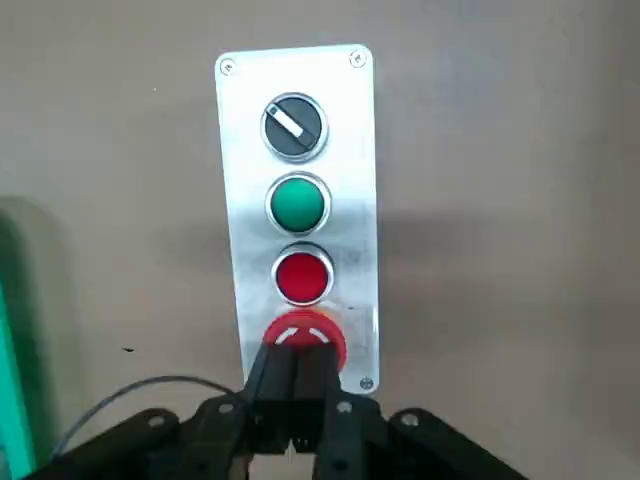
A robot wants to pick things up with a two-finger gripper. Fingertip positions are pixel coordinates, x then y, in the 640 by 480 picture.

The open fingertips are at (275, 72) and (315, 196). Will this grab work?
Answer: No

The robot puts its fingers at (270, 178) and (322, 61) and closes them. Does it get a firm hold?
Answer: No

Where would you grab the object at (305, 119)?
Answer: [[254, 170], [337, 89]]

